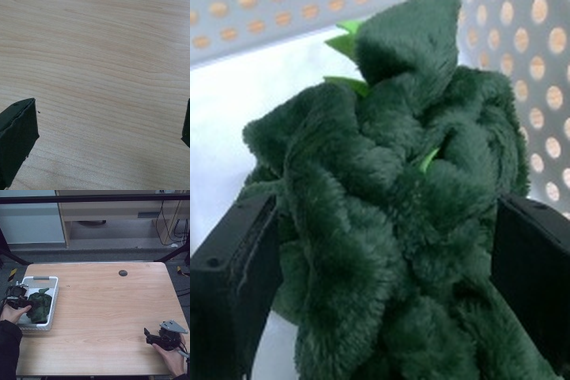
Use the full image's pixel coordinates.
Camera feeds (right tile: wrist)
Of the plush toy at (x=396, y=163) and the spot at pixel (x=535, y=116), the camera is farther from the spot at pixel (x=535, y=116).
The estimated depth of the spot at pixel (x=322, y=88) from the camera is 12.4 centimeters.
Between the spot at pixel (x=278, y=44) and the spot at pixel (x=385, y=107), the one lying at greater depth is the spot at pixel (x=278, y=44).
